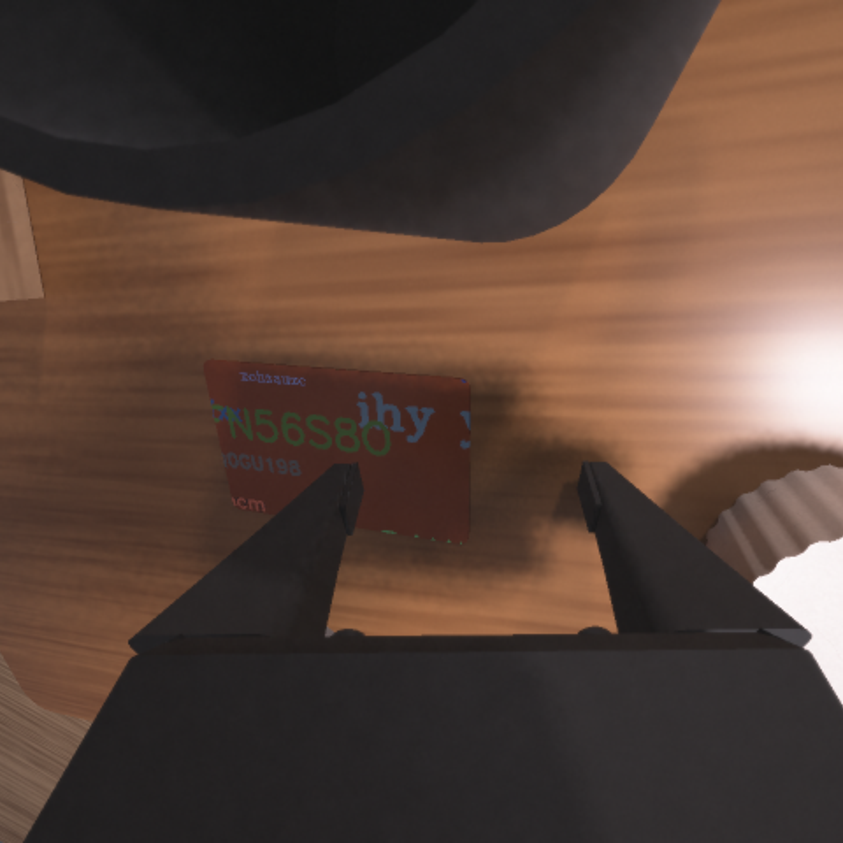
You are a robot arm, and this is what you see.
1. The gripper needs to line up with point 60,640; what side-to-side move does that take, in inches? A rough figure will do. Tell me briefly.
Best guess: 8 inches left.
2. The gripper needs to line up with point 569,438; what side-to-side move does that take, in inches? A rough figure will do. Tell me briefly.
Best guess: 1 inch right.
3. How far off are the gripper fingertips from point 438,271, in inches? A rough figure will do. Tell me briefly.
Point 438,271 is 2 inches away.
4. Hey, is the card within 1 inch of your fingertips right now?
No
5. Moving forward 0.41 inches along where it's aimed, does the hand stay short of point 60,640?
Yes
